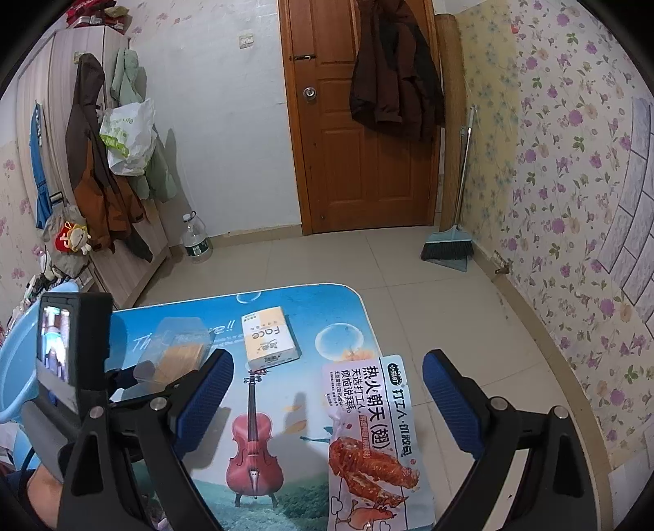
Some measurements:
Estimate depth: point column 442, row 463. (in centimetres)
around 52.7 centimetres
